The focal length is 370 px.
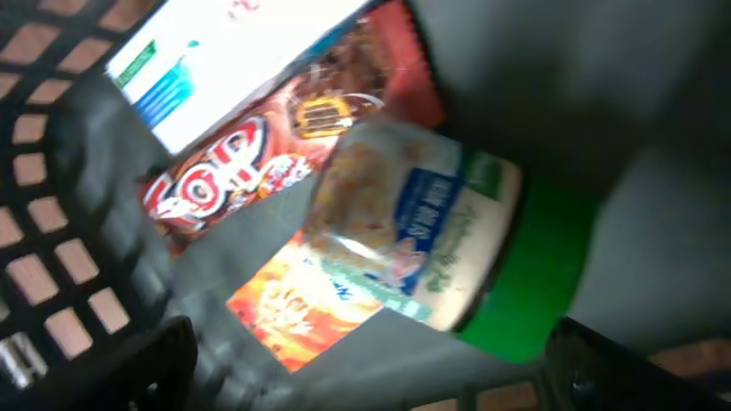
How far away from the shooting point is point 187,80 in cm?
17.0

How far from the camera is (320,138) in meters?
0.164

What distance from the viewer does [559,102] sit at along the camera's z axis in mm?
143

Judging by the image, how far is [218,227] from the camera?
0.213 m

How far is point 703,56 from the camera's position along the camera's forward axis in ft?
0.414

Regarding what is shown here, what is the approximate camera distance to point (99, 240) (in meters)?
0.234

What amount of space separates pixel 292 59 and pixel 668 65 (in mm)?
141

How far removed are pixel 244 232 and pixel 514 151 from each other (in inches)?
5.74

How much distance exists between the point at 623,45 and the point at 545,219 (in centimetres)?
7.9

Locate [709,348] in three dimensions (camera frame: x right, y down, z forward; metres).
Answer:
(0.126, 0.053, 0.136)

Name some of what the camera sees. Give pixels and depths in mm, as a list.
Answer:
- green lid (549, 285): 105 mm
- red snack packet (246, 154): 174 mm
- orange packet (298, 305): 175 mm
- jar (416, 230): 105 mm

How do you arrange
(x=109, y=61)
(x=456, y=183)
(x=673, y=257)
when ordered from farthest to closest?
(x=109, y=61), (x=673, y=257), (x=456, y=183)

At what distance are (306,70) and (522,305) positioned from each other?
122 mm

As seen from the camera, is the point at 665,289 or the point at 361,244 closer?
the point at 361,244

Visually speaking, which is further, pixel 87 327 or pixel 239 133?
pixel 87 327

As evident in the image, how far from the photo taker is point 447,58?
15.1 centimetres

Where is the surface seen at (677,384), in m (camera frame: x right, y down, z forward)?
(0.052, 0.030, 0.061)

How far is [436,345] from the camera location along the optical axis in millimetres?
187
